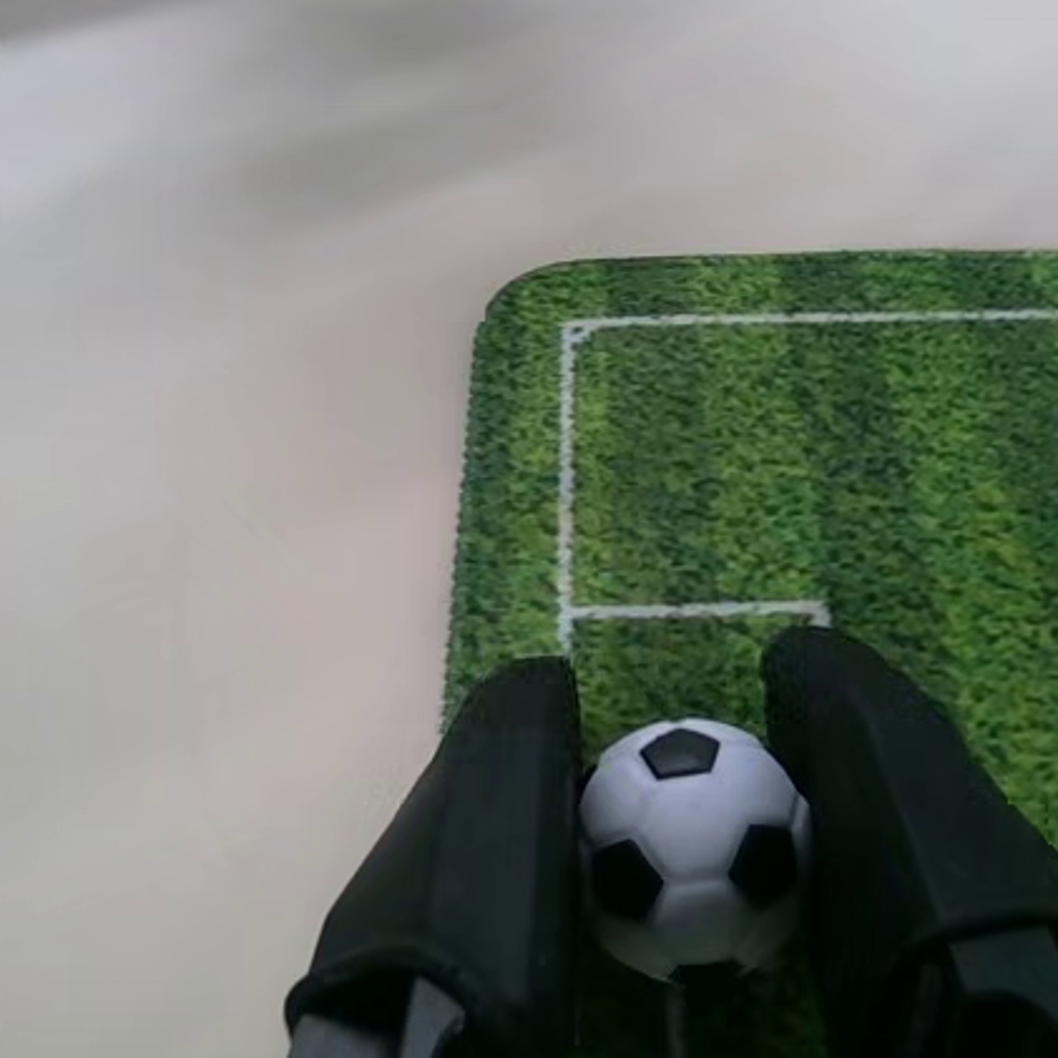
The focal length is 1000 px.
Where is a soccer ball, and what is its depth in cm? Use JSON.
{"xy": [692, 818], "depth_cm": 7.6}
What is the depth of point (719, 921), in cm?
7.5
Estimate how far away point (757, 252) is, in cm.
15.3
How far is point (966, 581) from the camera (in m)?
0.113
